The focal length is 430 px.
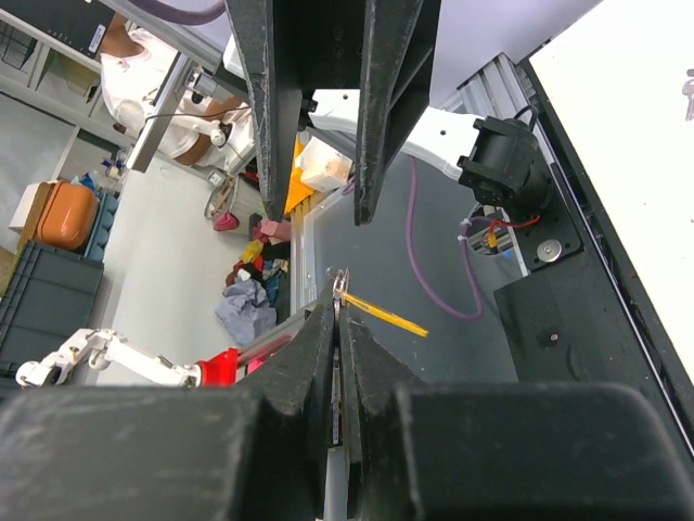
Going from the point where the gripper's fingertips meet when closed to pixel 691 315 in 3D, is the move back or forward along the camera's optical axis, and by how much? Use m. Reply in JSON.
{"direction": "forward", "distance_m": 0.249}

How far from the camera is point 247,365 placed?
3.148ft

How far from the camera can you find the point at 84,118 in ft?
8.926

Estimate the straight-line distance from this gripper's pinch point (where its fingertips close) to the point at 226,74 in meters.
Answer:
0.408

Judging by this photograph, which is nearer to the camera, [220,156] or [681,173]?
[681,173]

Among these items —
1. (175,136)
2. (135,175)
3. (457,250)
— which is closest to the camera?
(457,250)

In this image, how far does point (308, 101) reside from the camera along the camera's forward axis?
1.623ft

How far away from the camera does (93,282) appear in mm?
2068

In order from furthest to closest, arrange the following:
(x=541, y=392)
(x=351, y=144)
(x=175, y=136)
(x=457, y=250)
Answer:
(x=175, y=136), (x=351, y=144), (x=457, y=250), (x=541, y=392)

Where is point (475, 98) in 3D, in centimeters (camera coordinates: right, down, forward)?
(22.1, -27.2, 71.9)

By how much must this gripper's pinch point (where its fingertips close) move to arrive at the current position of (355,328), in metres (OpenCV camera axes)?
(0.006, 0.000, -0.032)

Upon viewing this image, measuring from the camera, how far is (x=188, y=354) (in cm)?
229.4

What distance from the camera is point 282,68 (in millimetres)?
149

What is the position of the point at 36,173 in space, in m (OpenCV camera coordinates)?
(-1.862, -0.518, 2.547)

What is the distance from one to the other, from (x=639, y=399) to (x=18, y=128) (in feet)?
11.057

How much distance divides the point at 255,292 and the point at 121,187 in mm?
1081

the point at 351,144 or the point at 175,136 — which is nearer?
the point at 351,144

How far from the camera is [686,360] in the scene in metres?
0.389

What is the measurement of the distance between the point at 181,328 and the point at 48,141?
1543 mm

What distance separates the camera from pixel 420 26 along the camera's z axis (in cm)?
16.1

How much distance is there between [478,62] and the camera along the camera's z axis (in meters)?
0.720

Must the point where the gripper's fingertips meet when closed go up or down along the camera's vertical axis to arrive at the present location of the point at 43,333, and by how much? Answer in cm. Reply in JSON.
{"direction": "down", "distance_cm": 30.4}

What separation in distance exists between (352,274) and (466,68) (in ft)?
1.356

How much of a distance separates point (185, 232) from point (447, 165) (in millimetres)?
2451

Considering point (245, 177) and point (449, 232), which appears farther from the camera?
point (245, 177)

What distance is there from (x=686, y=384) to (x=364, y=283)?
19.14 inches

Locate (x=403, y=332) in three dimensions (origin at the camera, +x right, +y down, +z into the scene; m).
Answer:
(0.092, 0.115, 0.668)
